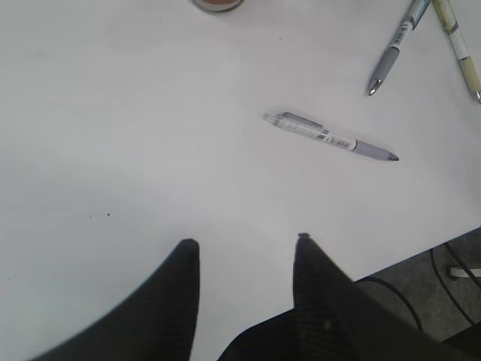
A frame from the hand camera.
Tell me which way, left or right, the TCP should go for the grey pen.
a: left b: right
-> b
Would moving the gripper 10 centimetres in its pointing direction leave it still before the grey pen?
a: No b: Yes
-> b
